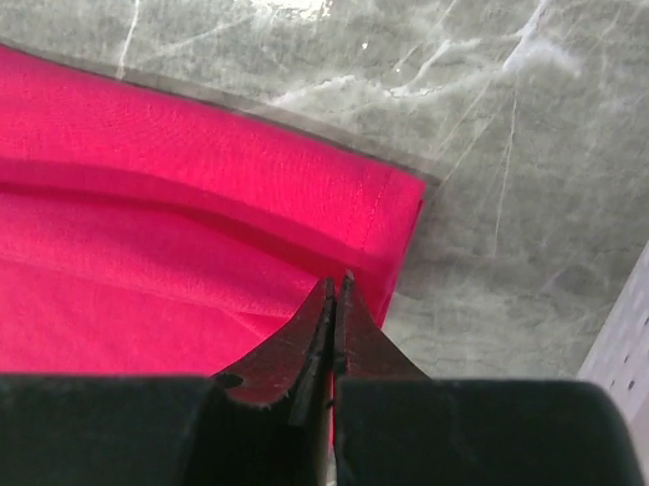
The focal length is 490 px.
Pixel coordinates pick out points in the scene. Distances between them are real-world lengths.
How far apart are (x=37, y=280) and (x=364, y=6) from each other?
186mm

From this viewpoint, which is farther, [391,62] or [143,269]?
[143,269]

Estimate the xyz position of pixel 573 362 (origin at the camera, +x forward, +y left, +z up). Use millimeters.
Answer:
(185, -97, -47)

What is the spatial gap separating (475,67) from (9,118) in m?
0.175

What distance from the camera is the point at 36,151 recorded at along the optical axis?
19.7cm

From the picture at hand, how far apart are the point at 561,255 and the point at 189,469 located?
0.548 feet

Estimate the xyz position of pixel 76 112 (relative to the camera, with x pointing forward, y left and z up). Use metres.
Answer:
(0.188, 0.093, 0.049)

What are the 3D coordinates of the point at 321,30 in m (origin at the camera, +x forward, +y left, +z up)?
(0.160, 0.001, 0.071)

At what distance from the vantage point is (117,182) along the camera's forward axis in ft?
0.643

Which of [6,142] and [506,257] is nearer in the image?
[506,257]

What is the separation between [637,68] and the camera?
0.143m

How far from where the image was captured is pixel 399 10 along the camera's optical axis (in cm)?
15.3

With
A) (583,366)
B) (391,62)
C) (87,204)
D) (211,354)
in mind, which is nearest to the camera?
(391,62)

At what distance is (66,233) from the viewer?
0.204 m

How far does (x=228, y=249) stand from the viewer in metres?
0.194

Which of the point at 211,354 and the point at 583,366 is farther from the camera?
the point at 211,354

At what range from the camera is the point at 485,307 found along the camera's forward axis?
0.185m

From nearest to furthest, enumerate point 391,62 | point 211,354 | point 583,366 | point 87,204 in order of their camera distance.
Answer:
point 391,62 < point 583,366 < point 87,204 < point 211,354

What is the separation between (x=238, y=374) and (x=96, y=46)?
0.502 ft

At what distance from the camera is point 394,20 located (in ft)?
0.506

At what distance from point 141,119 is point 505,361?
16.8cm

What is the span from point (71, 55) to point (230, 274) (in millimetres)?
100

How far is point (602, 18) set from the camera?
0.461 ft
